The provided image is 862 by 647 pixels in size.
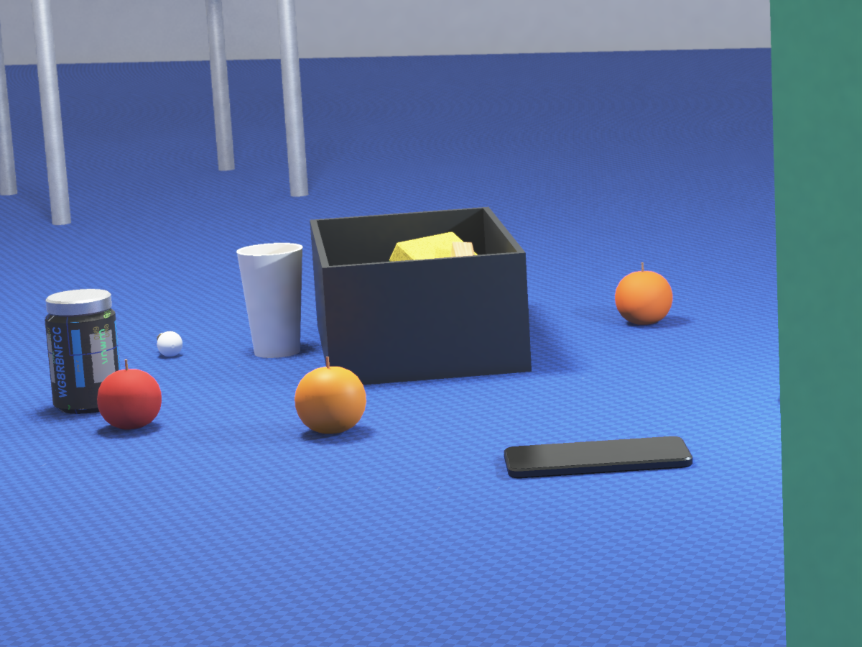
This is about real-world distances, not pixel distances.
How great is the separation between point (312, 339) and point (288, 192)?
1111 mm

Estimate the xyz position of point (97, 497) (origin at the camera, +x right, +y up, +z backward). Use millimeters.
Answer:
(-278, -144, -1798)

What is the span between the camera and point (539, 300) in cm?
248.2

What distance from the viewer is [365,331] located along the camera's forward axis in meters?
2.12

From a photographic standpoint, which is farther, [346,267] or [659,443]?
[346,267]

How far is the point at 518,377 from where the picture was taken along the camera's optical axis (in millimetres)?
2125

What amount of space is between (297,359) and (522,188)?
1131 mm

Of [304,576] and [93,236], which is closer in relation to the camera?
[304,576]

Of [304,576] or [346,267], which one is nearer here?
[304,576]

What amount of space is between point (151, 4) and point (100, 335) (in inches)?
159.09

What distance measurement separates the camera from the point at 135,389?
1.99 metres

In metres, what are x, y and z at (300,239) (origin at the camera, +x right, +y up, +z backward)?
(-0.180, 0.116, -2.987)

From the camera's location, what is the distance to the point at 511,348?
2137 mm

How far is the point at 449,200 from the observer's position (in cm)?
324.9

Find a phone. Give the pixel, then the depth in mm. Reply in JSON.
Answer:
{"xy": [597, 456], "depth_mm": 1799}

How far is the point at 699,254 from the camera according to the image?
270.8 cm

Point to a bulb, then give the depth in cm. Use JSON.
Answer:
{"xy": [169, 343], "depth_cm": 229.2}

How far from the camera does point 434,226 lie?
240.3cm

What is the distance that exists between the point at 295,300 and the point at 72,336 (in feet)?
0.95
